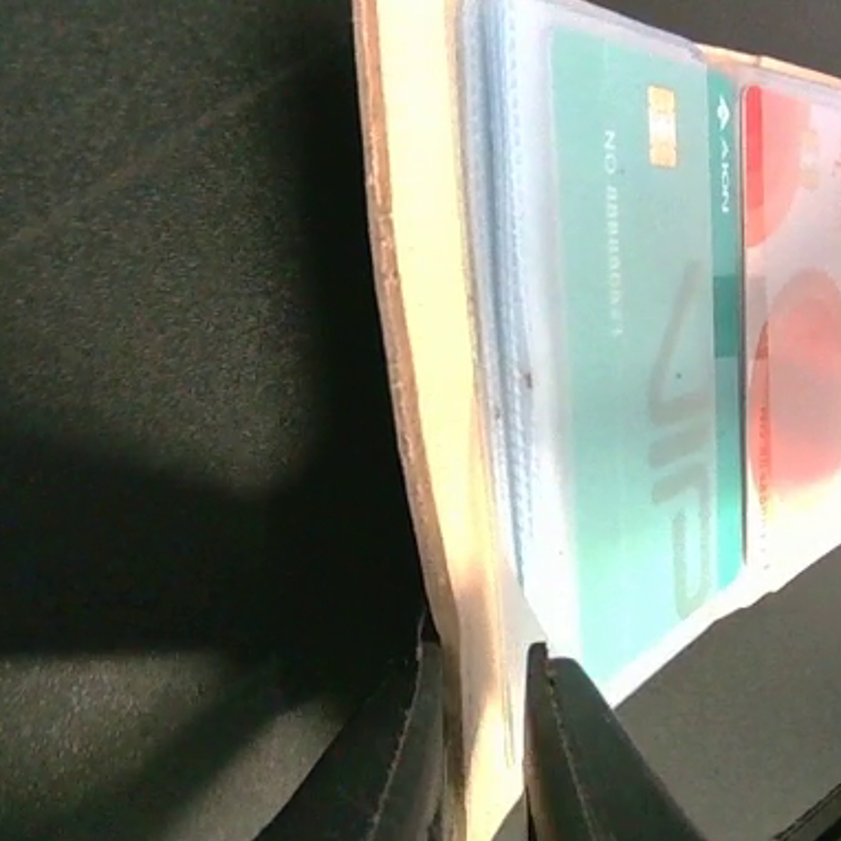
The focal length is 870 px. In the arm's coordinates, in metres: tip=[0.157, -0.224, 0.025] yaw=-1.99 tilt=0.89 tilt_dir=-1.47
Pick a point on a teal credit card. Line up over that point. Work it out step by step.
Teal credit card: at (646, 122)
Spot straight below the gripper: (483, 701)
Offset right in the image: about 0.031 m
Offset up in the image: about 0.070 m
Image right, in the arm's axes = (cos(yaw), sin(yaw)) = (cos(-1.99), sin(-1.99)) = (-0.407, -0.913)
Image up, in the arm's axes = (-sin(yaw), cos(yaw)) = (0.913, -0.407)
Move = offset right * image right + offset up * image up = 0.031 * (-0.407, -0.913) + 0.070 * (0.913, -0.407) = (0.051, -0.057) m
Target = tip + move = (0.157, -0.224) + (0.051, -0.057) = (0.208, -0.281) m
Length of the move = sqrt(0.051^2 + (-0.057)^2) = 0.076 m
Lined up already (within 0.02 m)? 0.076 >= 0.02, so no
